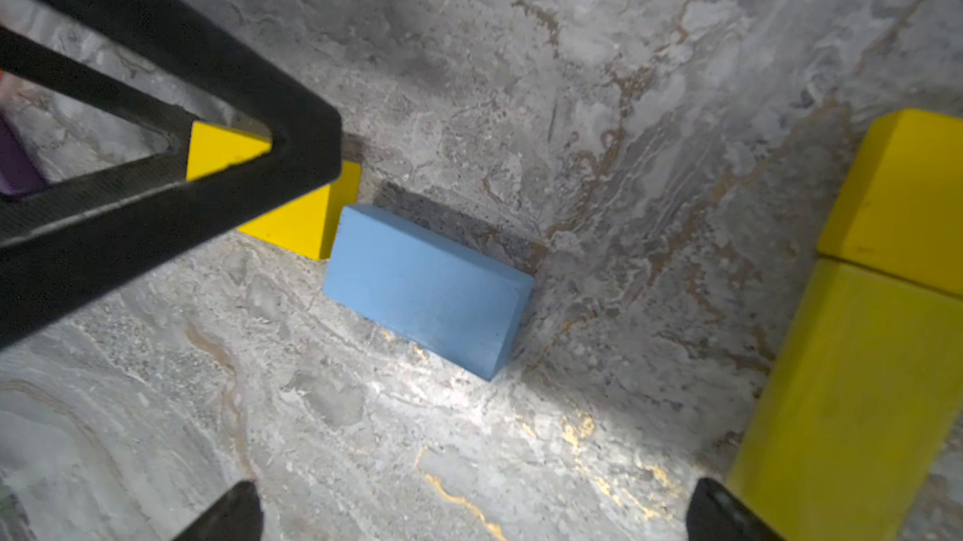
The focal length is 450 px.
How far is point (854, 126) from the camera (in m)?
0.104
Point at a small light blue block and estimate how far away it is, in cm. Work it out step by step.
Location: (439, 293)
Endpoints: (333, 249), (515, 331)
Span in pixels = √((515 - 333)² + (331 - 249)²) = 200 px
True span ≈ 6.1 cm
Depth = focal length × true span / span in pixels = 450 × 6.1 / 200 = 13.7 cm
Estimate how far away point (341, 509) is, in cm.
16.4
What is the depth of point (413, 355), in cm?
14.9
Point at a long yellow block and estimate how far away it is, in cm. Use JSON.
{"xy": [301, 226], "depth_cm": 13.8}
